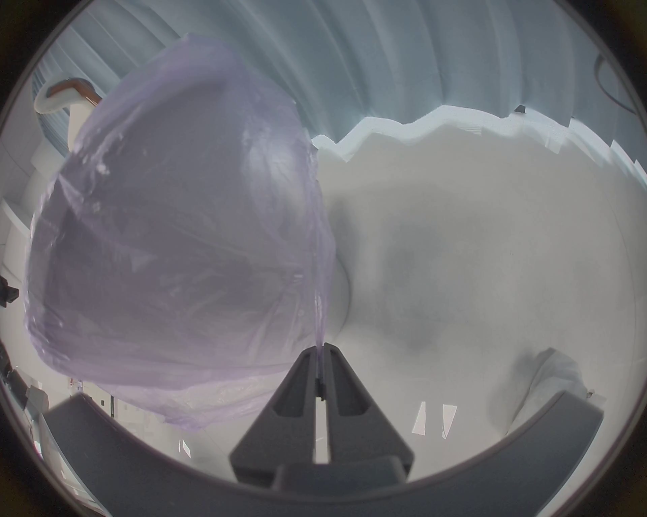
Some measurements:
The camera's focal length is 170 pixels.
Prompt: Which of the spot at pixel (401, 285) and the spot at pixel (365, 199) is at the greater distance from the camera? Use a full sentence.
Response: Ranking the spot at pixel (401, 285) and the spot at pixel (365, 199) by depth, the farther comes out as the spot at pixel (365, 199).

Prompt: Is it the spot at pixel (437, 243) or the spot at pixel (457, 366) that's farther from the camera? Use a full sentence.
Response: Of the spot at pixel (437, 243) and the spot at pixel (457, 366), the more distant from the viewpoint is the spot at pixel (437, 243).

Prompt: Of the spot at pixel (461, 337) and the spot at pixel (466, 196), which one is farther from the camera? Use a full sentence.
Response: For the spot at pixel (466, 196) versus the spot at pixel (461, 337), the deeper object is the spot at pixel (466, 196).

Prompt: Judging from the image, how far is the spot at pixel (461, 337) from the spot at pixel (437, 243)? Use a full sentence.
Response: The estimated distance from the spot at pixel (437, 243) to the spot at pixel (461, 337) is 11.6 centimeters.

Prompt: Work out how far the spot at pixel (342, 180) is from the camera's viewpoint. Use a full sentence.
Response: From where the picture was taken, the spot at pixel (342, 180) is about 33.2 centimeters away.

